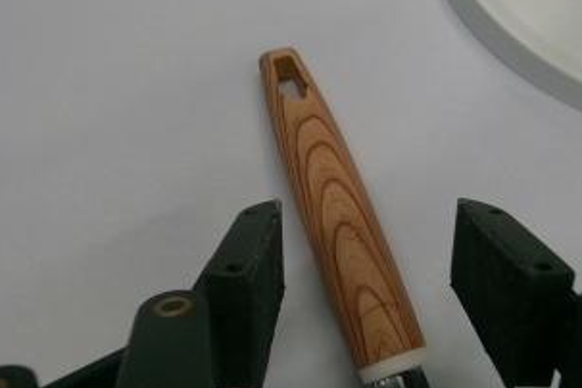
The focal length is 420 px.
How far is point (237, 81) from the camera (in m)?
0.18
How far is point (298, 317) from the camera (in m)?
0.15
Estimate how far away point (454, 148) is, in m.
0.18
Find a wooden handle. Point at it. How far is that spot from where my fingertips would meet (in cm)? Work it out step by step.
Where the fingertips would meet: at (362, 237), depth ≈ 11.4 cm
Wooden handle: at (342, 225), depth ≈ 15.0 cm
Ahead = object depth − fingertip depth = 15.0 − 11.4 = 3.6 cm
Right of the fingertips ≈ -0.4 cm
Down from the fingertips ≈ -0.2 cm
Straight-line distance = √(ahead² + right² + down²) = √(3.6² + (-0.4)² + (-0.2)²) = 3.6 cm
